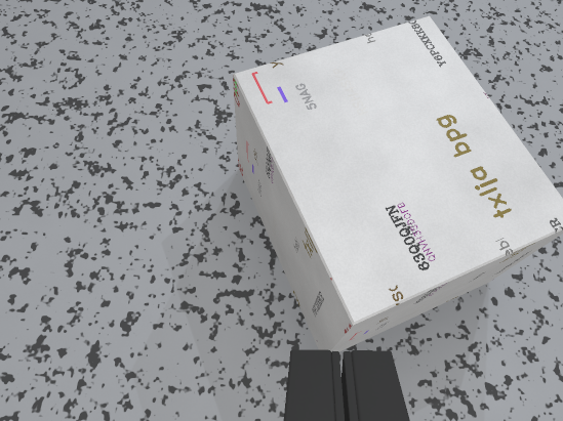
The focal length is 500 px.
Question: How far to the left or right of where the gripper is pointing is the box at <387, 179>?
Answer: right by 0.025m

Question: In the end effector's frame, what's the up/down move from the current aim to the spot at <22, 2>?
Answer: up by 0.039m

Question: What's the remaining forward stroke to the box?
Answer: 0.095m

